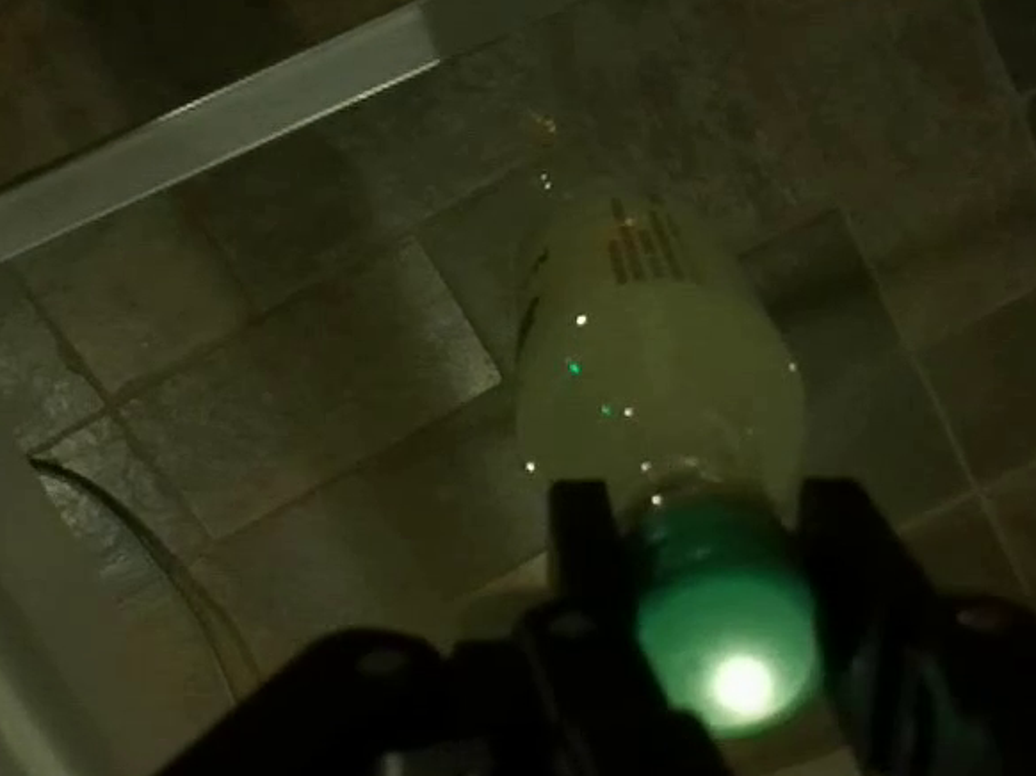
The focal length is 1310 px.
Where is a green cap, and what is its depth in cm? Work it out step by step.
Location: (725, 613)
Opposite edges: (714, 497), (736, 735)
Size in pixels = sqrt((736 - 714)**2 + (735 - 497)**2) = 239 px
True size ~ 2.9 cm
Depth = focal length * true size / size in pixels = 1310 * 2.9 / 239 = 15.9 cm
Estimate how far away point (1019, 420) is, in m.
1.145
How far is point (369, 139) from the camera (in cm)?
104.2
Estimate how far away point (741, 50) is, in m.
1.022
